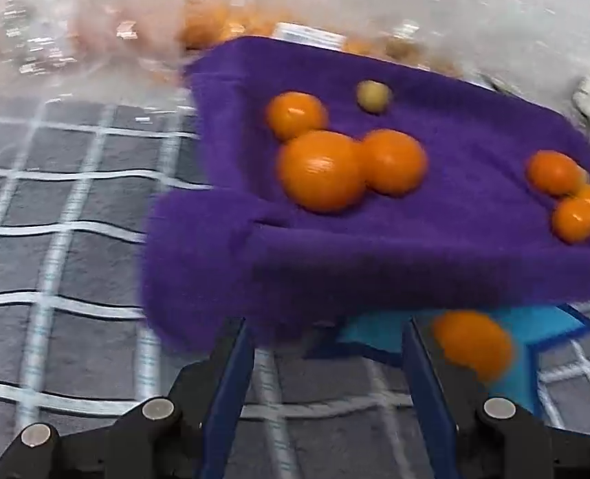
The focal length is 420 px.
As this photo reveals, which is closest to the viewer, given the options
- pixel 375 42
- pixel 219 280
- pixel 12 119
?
pixel 219 280

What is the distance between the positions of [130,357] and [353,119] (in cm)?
22.5

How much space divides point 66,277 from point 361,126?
216mm

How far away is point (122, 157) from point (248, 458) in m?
0.16

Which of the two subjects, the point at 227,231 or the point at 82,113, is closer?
the point at 227,231

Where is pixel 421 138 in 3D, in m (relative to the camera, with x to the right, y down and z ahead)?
(0.094, -0.075, 0.300)

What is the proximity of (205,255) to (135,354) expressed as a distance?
0.147ft

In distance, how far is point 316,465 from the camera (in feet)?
0.41

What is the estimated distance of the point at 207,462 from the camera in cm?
6.9

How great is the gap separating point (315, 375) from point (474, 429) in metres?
0.09

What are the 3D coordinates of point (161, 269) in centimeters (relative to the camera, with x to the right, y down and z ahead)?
(-4.6, 1.0, 14.0)

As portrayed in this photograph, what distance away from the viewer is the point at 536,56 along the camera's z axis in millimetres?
411

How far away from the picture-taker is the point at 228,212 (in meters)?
0.15

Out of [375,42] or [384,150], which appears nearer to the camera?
[384,150]

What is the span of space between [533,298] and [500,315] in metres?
0.02

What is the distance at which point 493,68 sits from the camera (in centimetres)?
36.9

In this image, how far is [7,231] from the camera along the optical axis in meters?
0.16

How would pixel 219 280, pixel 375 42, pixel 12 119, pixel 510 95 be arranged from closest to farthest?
pixel 219 280 < pixel 12 119 < pixel 510 95 < pixel 375 42

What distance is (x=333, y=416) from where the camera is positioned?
142 mm

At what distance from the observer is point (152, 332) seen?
0.15 m

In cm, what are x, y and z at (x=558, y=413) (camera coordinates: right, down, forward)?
(12.1, 8.3, 15.8)

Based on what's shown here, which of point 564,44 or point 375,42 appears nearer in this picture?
point 375,42

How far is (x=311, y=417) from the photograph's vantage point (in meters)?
0.14
